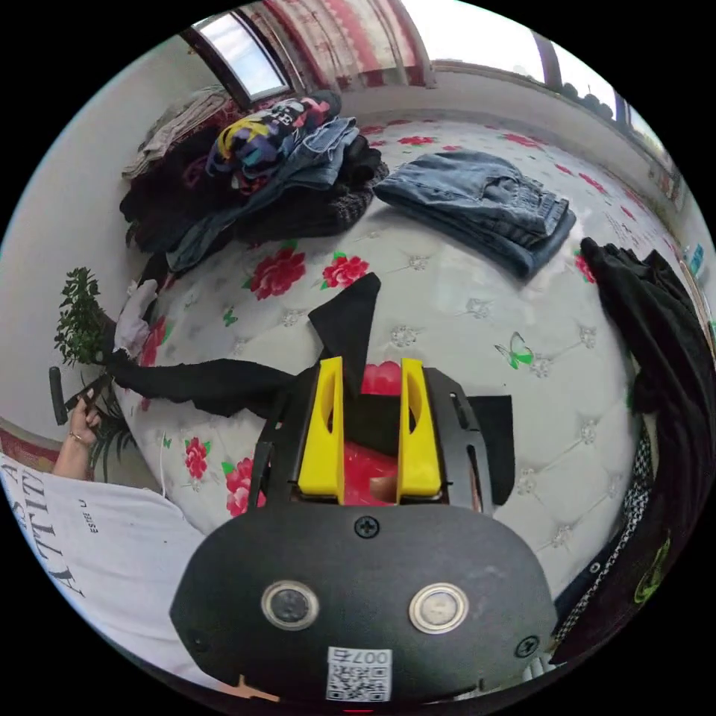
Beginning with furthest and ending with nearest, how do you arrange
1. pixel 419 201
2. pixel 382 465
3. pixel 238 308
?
pixel 238 308 > pixel 419 201 > pixel 382 465

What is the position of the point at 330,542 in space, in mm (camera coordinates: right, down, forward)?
(-7, 44, 41)

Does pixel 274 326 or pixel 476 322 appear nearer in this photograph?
pixel 476 322

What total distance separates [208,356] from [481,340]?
486 millimetres

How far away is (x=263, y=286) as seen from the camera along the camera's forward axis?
38.7cm

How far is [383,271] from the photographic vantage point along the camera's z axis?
31.5cm

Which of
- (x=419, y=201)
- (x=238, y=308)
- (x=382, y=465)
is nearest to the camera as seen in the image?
(x=382, y=465)

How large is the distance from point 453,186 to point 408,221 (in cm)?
11.4

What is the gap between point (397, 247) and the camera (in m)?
0.325

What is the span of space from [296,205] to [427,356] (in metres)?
0.384

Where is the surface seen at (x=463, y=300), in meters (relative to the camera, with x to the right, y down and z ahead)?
(0.150, -0.089, 0.264)

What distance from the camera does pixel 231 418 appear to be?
1.003 ft

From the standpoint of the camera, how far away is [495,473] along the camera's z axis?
0.181 m

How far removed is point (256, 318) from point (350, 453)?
11.44 inches

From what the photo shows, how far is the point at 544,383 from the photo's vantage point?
0.200 metres

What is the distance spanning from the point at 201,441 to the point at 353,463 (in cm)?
29.7

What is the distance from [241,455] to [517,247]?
1.736ft

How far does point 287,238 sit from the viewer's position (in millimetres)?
418

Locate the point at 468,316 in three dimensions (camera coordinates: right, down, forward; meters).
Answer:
(0.151, -0.064, 0.254)

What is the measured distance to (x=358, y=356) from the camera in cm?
26.9

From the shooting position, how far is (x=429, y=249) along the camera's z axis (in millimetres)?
307

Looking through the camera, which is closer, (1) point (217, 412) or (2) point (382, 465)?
(2) point (382, 465)

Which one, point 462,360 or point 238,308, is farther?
point 238,308
